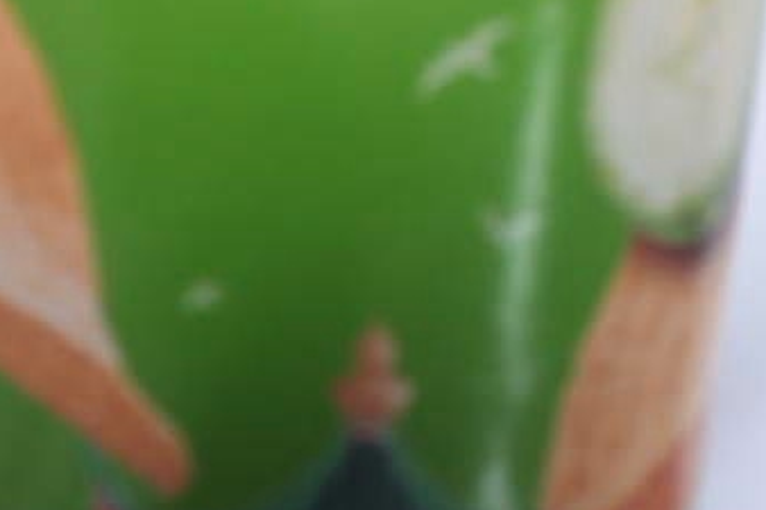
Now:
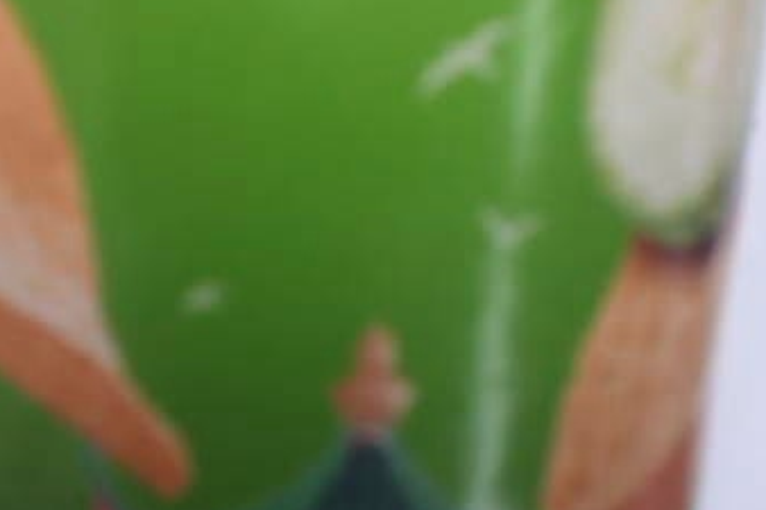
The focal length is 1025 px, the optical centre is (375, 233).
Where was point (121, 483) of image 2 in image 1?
moved
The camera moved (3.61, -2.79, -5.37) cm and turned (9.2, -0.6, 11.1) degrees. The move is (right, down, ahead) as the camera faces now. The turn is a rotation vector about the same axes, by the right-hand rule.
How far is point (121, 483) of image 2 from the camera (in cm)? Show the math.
In image 1: it moved, so can't triangulate
Depth ≈ 4.5 cm
